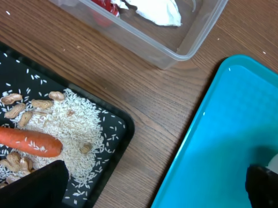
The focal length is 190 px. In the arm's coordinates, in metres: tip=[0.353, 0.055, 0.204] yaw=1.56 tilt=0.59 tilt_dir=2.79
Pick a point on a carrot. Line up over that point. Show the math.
Carrot: pixel (19, 138)
Spot straight below the gripper: (128, 137)
Gap right in the image ≈ -0.148 m
Gap up in the image ≈ 0.000 m
Image right, in the arm's axes = (cos(yaw), sin(yaw)) = (cos(1.56), sin(1.56)) = (0.011, 1.000)
Image up, in the arm's axes = (-sin(yaw), cos(yaw)) = (-1.000, 0.011)
Move = gap right · image right + gap up · image up = -0.148 · (0.011, 1.000) + 0.000 · (-1.000, 0.011) = (-0.002, -0.148) m
Goal = tip + move = (0.353, 0.055) + (-0.002, -0.148) = (0.351, -0.093) m
Length of the move = √((-0.002)² + (-0.148)²) = 0.148 m
Lined up to begin with (within 0.02 m)? 0.148 ≥ 0.02, so no
